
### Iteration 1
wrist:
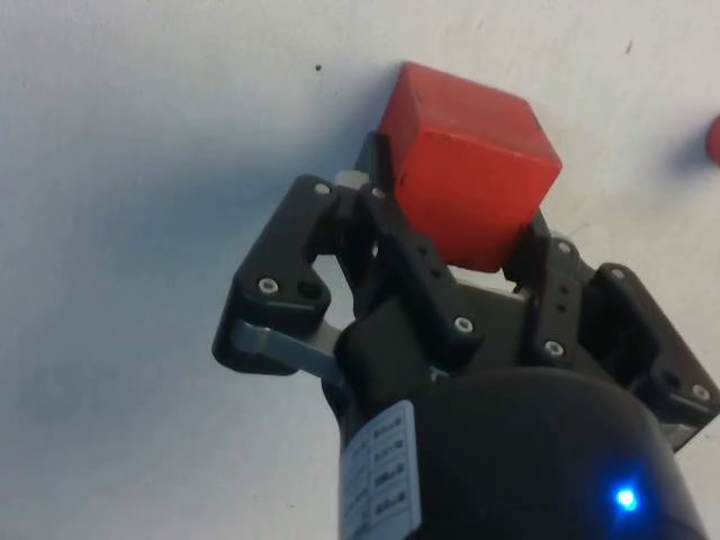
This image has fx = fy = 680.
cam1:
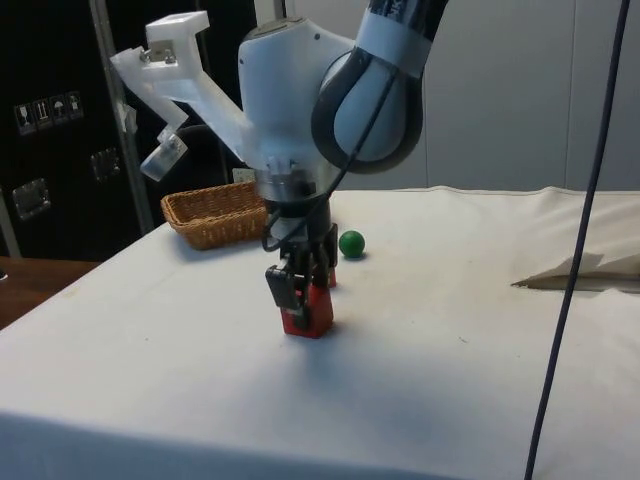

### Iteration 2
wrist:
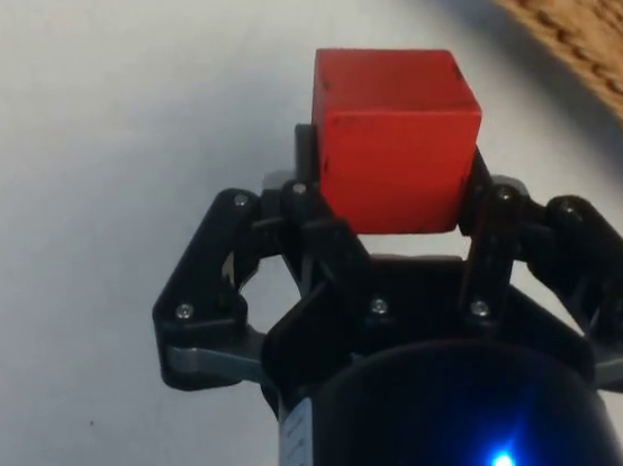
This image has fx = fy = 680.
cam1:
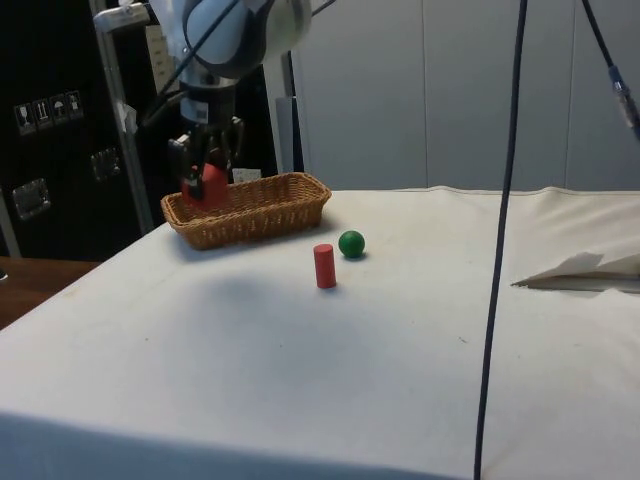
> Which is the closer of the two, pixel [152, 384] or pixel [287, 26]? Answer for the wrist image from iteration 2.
pixel [287, 26]
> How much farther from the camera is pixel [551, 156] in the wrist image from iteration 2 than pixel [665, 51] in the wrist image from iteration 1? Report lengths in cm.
16
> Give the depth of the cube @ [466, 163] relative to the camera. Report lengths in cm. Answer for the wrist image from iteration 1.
21
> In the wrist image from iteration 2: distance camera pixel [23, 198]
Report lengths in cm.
39
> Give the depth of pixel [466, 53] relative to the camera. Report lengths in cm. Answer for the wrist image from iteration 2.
38
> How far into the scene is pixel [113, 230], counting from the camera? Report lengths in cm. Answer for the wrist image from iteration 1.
28
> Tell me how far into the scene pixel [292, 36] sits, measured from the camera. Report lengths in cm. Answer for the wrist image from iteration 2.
37
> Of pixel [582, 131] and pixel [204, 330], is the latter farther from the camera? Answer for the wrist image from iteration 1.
yep
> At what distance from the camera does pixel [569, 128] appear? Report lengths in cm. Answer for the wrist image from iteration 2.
41
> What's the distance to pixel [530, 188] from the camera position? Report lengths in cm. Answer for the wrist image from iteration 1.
21
